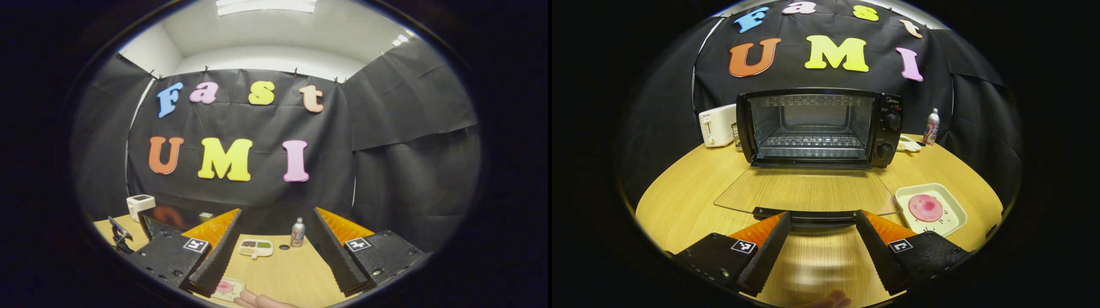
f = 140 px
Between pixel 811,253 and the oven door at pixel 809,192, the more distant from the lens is the oven door at pixel 809,192.
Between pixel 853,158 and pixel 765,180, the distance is 19 centimeters.
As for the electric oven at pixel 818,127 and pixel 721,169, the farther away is the electric oven at pixel 818,127.
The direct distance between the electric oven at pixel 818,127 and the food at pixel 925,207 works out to 41 centimeters.
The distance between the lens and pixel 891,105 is 22 centimeters.
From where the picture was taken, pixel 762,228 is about 10 centimeters away.
